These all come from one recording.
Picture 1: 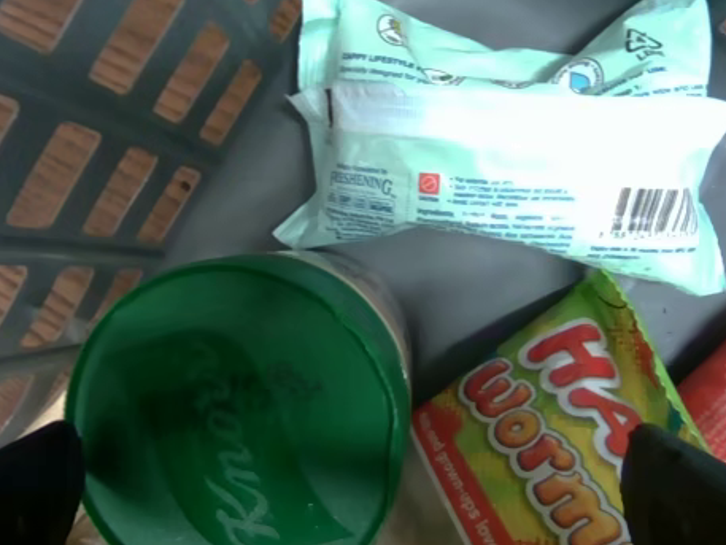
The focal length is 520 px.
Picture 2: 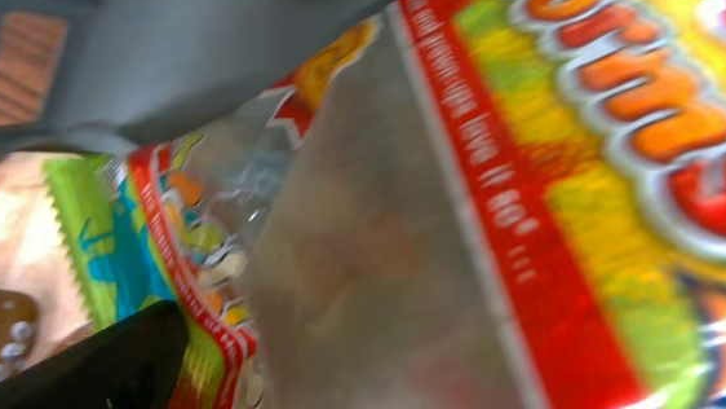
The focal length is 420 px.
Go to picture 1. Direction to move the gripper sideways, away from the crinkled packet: left.
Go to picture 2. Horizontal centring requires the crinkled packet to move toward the right.
